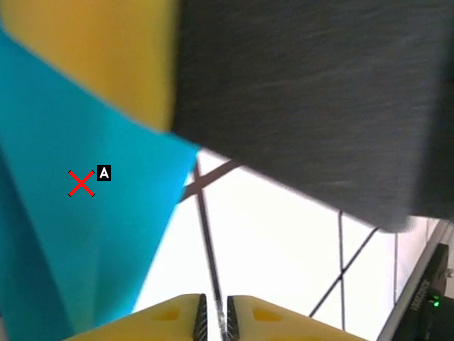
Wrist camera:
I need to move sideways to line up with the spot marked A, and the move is 0.03 m left.
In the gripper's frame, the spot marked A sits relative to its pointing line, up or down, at 0.03 m up.
